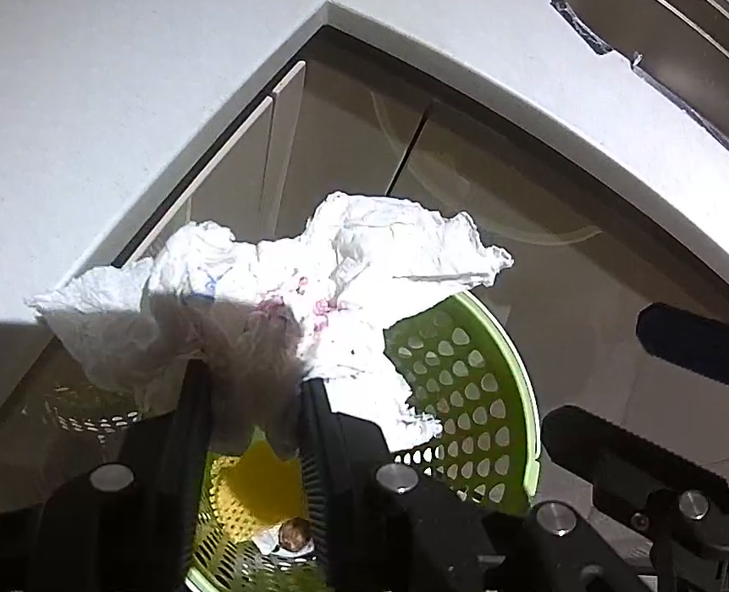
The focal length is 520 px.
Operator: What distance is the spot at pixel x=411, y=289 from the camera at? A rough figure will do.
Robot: roughly 5 inches
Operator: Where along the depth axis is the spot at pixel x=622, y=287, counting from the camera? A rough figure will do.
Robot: roughly 13 inches
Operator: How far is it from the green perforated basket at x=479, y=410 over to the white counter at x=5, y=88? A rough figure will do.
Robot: roughly 14 inches
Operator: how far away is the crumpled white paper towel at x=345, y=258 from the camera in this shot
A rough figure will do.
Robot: roughly 5 inches
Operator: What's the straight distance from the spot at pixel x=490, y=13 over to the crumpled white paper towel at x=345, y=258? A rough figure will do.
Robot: roughly 9 inches
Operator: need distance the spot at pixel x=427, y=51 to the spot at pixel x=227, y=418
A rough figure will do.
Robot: roughly 8 inches
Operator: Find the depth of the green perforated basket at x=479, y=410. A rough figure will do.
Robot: roughly 15 inches
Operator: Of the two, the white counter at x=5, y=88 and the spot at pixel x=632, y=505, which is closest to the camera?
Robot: the spot at pixel x=632, y=505
